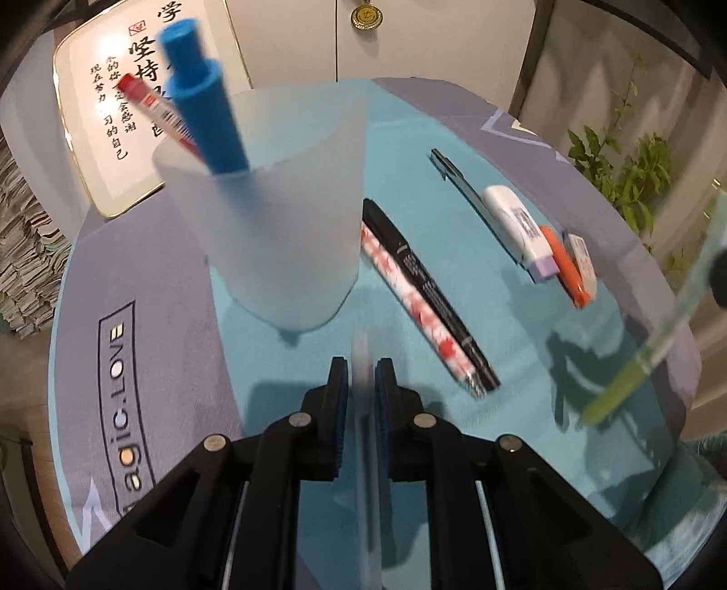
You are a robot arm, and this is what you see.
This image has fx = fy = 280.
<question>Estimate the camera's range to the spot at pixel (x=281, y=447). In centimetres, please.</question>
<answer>6.4 centimetres, roughly.</answer>
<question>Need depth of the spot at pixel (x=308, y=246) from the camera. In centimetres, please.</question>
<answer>9.0 centimetres.</answer>
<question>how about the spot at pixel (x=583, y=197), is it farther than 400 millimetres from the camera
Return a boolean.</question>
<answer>false</answer>
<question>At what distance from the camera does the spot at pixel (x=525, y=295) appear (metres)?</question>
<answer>0.151 metres, roughly.</answer>
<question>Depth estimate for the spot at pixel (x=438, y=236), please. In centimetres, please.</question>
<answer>It's roughly 17.2 centimetres from the lens.</answer>
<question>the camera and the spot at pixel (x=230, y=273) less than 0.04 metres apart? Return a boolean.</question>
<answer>false</answer>
